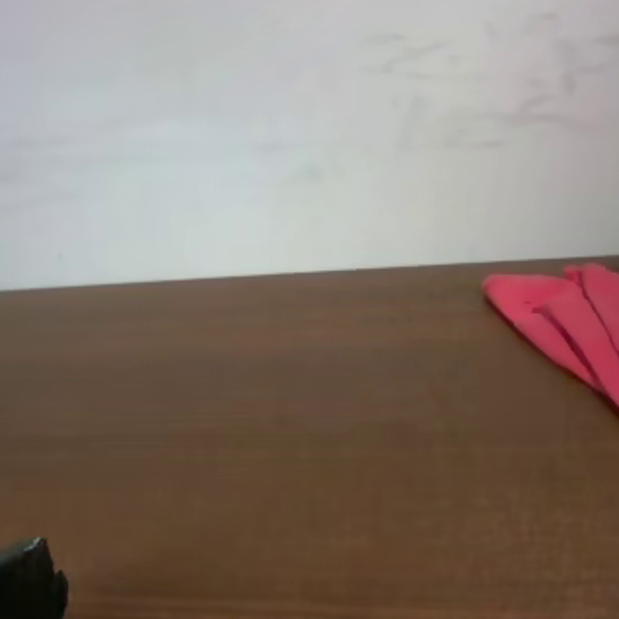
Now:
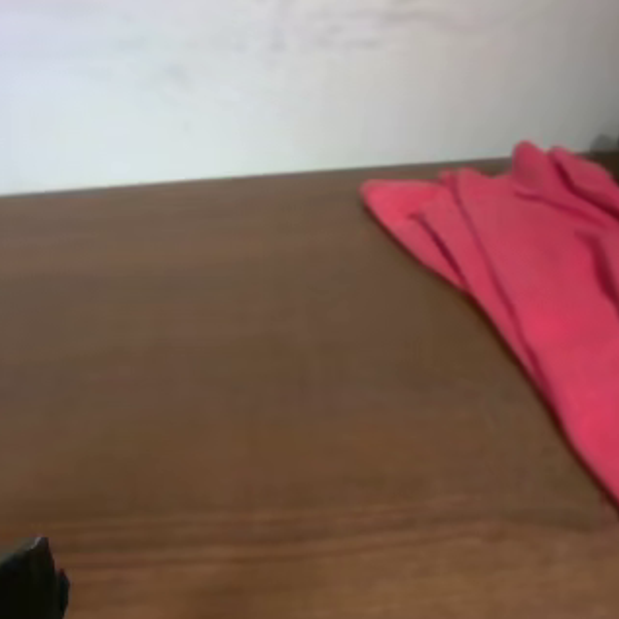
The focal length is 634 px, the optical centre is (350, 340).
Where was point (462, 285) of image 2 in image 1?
[593, 381]
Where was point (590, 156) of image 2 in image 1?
out of view
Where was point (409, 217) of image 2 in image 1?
[534, 310]
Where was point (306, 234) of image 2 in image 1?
[428, 325]
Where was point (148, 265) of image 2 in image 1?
[274, 350]
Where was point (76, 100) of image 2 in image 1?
[218, 197]
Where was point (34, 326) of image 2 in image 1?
[165, 402]
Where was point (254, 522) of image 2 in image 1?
out of view
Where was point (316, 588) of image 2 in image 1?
out of view
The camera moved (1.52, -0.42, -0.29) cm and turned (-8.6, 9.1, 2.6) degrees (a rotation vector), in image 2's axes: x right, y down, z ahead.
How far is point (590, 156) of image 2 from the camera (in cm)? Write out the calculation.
In image 1: out of view, so can't triangulate
Estimated depth ≈ 62.3 cm
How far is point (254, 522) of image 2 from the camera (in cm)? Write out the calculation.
In image 1: out of view, so can't triangulate
Estimated depth ≈ 29.9 cm
